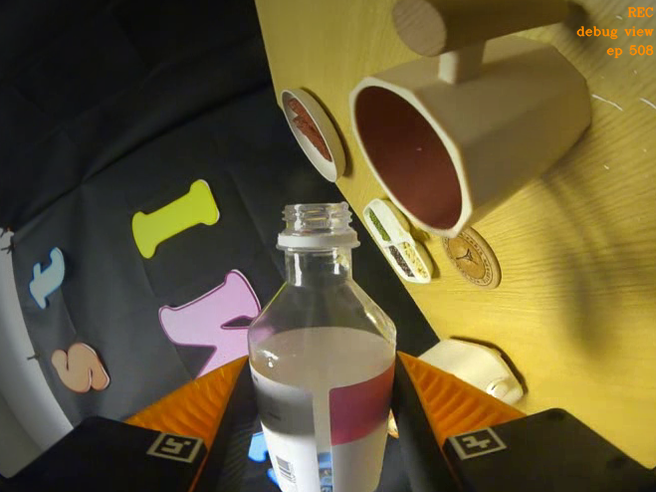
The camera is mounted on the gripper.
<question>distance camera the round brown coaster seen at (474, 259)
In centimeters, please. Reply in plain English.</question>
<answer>Roughly 34.4 cm from the viewpoint.</answer>
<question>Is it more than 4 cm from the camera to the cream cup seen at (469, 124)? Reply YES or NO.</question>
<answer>YES</answer>
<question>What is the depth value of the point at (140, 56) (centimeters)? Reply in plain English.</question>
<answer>Somewhere near 66.6 cm.</answer>
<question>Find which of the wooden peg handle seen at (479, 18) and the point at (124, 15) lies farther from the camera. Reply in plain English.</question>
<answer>The point at (124, 15), it's more distant.</answer>
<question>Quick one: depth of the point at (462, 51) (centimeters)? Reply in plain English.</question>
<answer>Close to 7.8 cm.</answer>
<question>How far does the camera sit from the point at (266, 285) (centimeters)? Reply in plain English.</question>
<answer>The camera is 78.9 cm from the point at (266, 285).</answer>
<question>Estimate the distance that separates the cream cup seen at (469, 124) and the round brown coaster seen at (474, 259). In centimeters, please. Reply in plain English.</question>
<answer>roughly 28.8 cm</answer>
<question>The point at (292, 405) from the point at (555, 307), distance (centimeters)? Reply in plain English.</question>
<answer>Looks like 26.5 cm.</answer>
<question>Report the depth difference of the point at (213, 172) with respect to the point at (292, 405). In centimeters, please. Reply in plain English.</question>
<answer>79.1 cm, approximately.</answer>
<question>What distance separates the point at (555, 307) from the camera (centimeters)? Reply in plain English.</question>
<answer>24.7 cm, roughly.</answer>
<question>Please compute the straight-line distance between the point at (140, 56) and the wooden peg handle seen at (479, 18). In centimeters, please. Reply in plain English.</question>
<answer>Approximately 100.0 cm.</answer>
